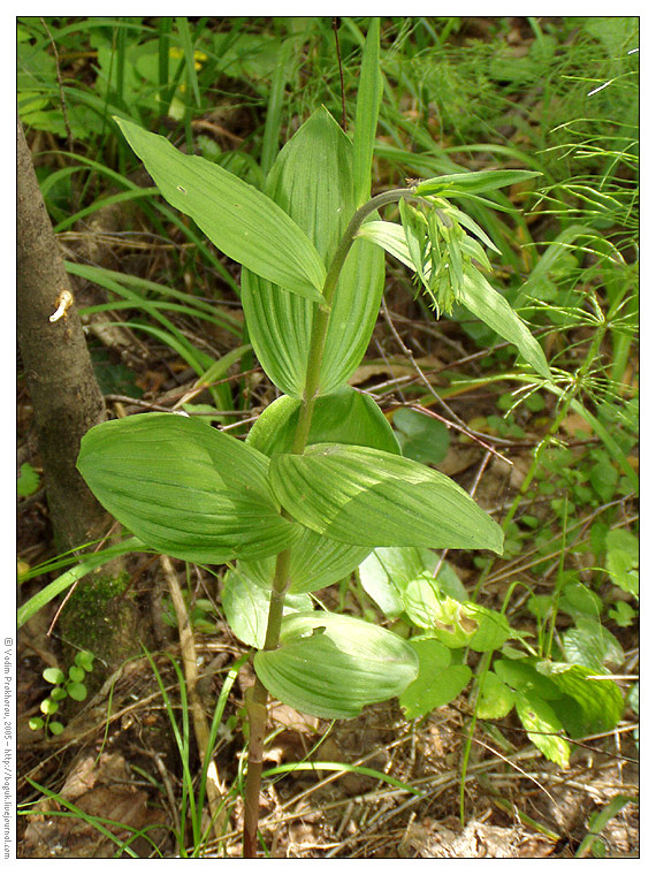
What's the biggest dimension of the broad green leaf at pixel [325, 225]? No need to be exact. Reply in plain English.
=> Approximately 12 cm.
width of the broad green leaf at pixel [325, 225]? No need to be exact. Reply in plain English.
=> 6 cm
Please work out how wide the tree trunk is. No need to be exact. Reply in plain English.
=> About 4 cm, judging by the image.
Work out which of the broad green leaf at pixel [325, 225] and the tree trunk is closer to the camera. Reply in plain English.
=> the broad green leaf
